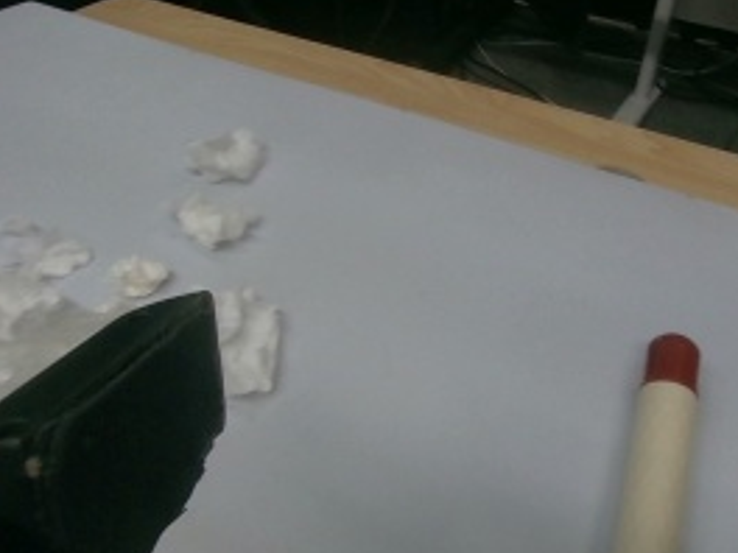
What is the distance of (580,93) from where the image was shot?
1727 millimetres

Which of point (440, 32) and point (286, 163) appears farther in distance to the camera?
point (440, 32)

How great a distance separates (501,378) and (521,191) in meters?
0.14

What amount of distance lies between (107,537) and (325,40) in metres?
1.79

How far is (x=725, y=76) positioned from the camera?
1755 mm

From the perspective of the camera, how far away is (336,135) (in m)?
0.41

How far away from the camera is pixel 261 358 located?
278 millimetres

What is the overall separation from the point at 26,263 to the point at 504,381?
0.25 m

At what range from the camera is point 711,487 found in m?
0.21

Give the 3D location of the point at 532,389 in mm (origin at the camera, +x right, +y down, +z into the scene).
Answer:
(70, 49, 254)

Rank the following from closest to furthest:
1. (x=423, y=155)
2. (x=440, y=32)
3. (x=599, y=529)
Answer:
(x=599, y=529)
(x=423, y=155)
(x=440, y=32)

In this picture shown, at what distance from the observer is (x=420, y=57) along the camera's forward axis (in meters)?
1.74

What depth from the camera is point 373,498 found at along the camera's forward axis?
22.6 centimetres

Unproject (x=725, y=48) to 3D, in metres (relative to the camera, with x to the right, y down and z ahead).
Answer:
(1.103, -0.711, 1.749)

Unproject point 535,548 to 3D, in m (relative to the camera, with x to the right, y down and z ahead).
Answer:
(0.058, 0.096, 0.206)

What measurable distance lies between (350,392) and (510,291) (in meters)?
0.10

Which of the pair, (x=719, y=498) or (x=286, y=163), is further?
(x=286, y=163)

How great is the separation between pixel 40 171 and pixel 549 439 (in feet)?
1.11

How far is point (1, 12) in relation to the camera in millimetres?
586

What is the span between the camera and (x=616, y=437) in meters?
0.23

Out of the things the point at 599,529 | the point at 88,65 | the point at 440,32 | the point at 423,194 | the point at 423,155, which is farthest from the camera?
the point at 440,32

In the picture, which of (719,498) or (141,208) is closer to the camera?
(719,498)

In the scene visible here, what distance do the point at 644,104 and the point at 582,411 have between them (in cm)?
160.6
